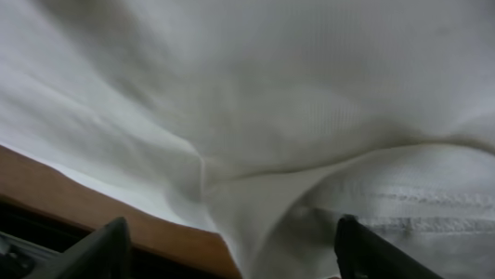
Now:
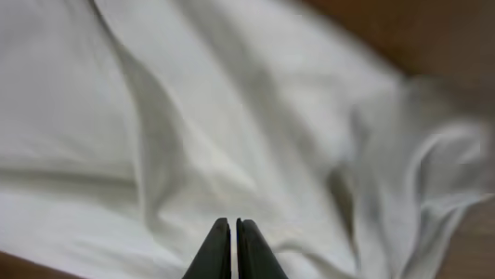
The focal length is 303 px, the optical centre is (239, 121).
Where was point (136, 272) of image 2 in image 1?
[66, 139]
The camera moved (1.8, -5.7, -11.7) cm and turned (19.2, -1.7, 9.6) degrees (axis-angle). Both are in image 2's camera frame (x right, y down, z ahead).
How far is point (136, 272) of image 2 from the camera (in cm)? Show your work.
Same point in image 1: (66, 139)
Lens distortion: small
With the camera's turn undone = (66, 139) rotated by (-19.2, 1.7, -9.6) degrees = (76, 277)
Disparity in x = 76 - 136 = -60 px
Pixels from centre = 76 - 239 = -163 px
Depth = (focal length * move right - pixels from centre * move ahead) / disparity = (303 * 1.8 - (-163) * (-11.7)) / (-60) = (545.4 - 1907.1) / (-60) = -1361.7 / (-60) = 22.7 cm
